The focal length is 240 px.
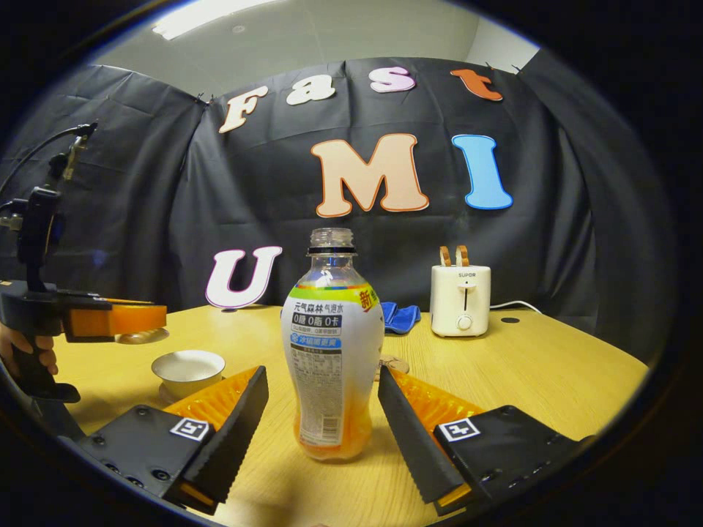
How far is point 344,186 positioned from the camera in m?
0.778

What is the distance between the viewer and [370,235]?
771 mm

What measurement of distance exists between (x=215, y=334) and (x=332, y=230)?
512mm

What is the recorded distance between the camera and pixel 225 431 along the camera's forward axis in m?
0.061

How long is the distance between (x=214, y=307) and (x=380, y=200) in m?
0.763

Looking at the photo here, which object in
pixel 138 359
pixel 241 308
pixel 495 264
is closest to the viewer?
pixel 138 359

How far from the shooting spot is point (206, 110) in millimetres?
905

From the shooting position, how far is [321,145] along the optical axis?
2.553 feet

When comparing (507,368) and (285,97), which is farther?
(285,97)

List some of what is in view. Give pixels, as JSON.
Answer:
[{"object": "capless water bottle", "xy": [332, 350]}, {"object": "uncovered teacup", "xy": [187, 369]}, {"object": "lid", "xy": [140, 336]}]

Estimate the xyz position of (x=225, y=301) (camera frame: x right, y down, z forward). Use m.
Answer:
(-0.466, 0.159, 0.777)

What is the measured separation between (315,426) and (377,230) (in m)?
0.692

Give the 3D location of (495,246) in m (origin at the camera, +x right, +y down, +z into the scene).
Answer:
(0.469, -0.065, 0.659)

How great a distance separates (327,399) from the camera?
12.5 centimetres

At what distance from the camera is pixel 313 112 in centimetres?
77.9

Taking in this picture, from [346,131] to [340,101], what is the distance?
20.2 cm

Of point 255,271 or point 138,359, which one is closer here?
point 138,359

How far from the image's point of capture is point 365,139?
29.69 inches
